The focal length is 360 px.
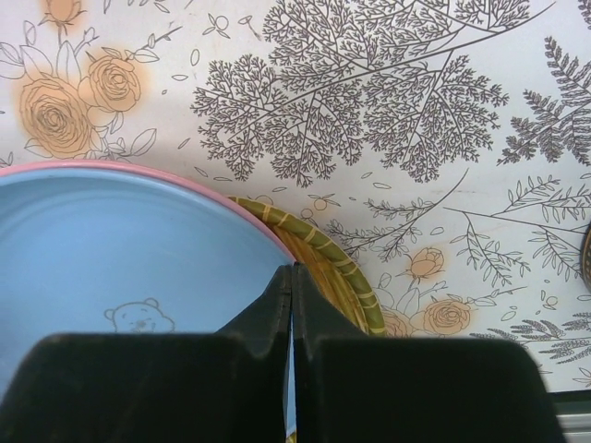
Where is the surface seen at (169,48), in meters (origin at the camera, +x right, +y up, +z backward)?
(-0.059, 0.083, -0.168)

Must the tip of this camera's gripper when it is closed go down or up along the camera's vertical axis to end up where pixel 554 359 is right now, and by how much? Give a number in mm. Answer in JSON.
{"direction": "down", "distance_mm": 61}

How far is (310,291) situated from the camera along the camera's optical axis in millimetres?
109

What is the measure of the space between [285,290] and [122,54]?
0.143 meters

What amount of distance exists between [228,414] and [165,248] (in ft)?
0.475

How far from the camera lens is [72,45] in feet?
0.566

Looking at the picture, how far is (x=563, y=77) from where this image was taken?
6.05 inches

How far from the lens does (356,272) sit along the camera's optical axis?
18.7 cm

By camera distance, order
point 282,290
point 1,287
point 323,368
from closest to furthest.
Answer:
point 323,368 < point 282,290 < point 1,287

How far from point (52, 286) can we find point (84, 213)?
0.051 metres

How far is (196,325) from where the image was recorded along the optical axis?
19.2 cm

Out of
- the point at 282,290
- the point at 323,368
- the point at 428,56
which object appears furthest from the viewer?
the point at 428,56

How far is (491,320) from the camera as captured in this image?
0.685 feet

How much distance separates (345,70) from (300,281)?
101 millimetres

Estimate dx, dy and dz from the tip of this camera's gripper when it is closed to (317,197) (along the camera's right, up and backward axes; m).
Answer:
(0.013, 0.034, -0.041)

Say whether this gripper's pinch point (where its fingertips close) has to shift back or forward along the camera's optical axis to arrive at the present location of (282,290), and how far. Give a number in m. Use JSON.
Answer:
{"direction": "back", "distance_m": 0.039}

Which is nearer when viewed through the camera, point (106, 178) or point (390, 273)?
point (106, 178)

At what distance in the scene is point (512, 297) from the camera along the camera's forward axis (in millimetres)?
201

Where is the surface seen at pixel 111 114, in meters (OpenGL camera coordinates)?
(-0.095, 0.057, -0.185)

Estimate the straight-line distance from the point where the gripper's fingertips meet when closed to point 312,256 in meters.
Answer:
0.036

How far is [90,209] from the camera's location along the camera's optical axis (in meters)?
0.155

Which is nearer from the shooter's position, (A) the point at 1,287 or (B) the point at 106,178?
(B) the point at 106,178

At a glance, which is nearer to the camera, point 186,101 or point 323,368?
point 323,368

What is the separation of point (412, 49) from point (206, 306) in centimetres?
15.5

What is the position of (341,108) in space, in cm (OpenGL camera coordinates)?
(2.1, 5.5, -17.0)

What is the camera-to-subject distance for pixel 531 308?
202 millimetres
